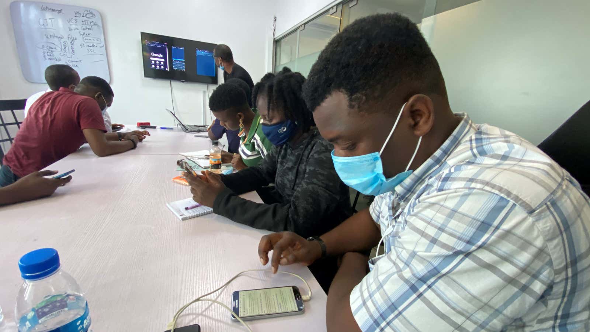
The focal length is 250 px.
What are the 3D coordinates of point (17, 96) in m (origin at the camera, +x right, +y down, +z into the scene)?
(-3.75, -0.95, 3.44)

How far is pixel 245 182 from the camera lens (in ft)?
4.26

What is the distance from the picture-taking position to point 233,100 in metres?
1.75

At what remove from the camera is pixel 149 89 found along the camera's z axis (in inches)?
158

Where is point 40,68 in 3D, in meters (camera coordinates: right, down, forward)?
(-3.43, -1.32, 3.43)

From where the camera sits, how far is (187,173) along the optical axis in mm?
1074

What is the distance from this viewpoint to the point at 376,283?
0.45 meters

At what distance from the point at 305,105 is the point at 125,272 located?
89 cm

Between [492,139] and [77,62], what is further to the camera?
[77,62]

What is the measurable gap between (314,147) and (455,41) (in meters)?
0.98

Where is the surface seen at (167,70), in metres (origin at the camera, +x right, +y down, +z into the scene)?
(-2.00, -1.50, 3.98)

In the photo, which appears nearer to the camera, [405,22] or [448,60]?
[405,22]

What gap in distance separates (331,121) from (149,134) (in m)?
2.36

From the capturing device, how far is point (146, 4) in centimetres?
372

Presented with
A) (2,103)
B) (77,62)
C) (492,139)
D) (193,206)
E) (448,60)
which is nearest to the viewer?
(492,139)

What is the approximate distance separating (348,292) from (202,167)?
4.38 ft

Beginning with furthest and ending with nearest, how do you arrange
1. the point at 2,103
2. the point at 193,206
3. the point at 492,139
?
the point at 2,103
the point at 193,206
the point at 492,139

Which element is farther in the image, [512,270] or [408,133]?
[408,133]

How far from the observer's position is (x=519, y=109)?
1.06 metres

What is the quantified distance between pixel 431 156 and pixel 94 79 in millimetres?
2799

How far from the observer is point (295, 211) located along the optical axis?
903 millimetres

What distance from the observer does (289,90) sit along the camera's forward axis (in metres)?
1.17

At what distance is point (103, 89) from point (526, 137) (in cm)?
298
